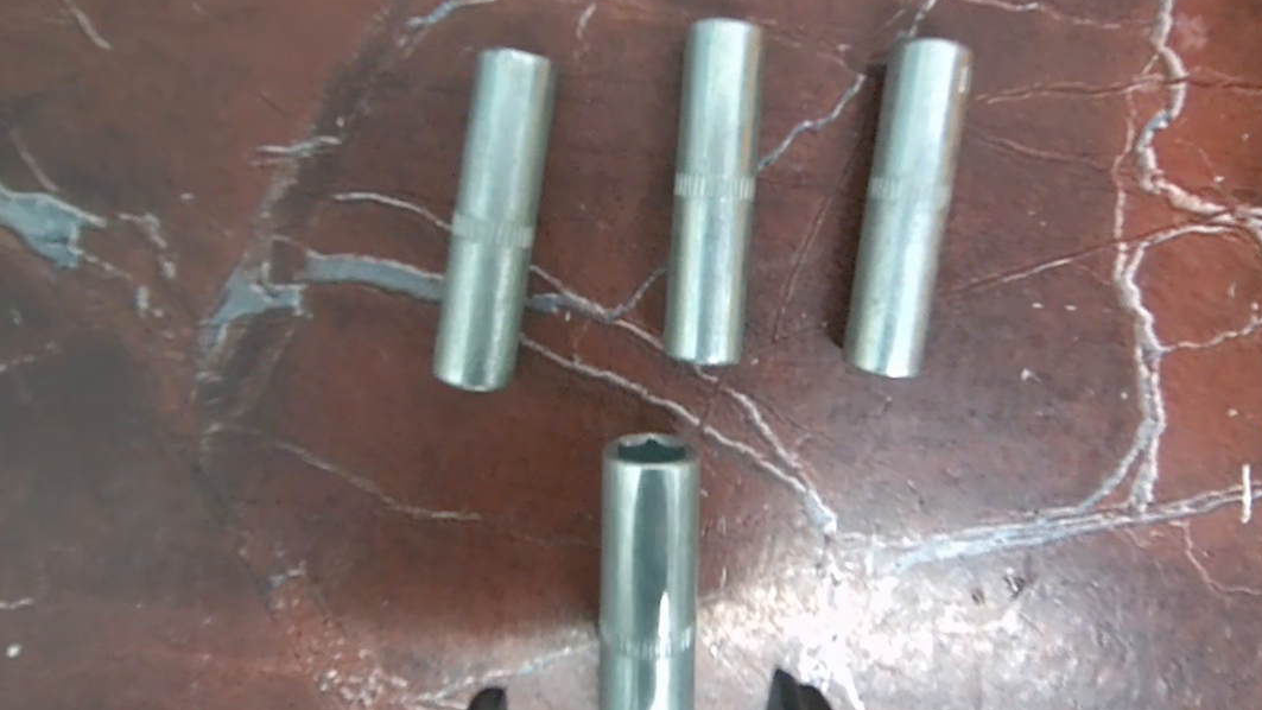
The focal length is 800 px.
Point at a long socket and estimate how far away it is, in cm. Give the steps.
Position in the image: (648, 617)
Endpoints: (600, 613), (696, 615)
Apparent size = sqrt((696 - 600)^2 + (615 - 613)^2) = 96 px
Actual size ≈ 1.4 cm
Distance = focal length * actual size / apparent size = 800 * 1.4 / 96 = 11.7 cm
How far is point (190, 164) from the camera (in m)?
0.12
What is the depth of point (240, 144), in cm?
12.0
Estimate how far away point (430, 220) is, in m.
0.12
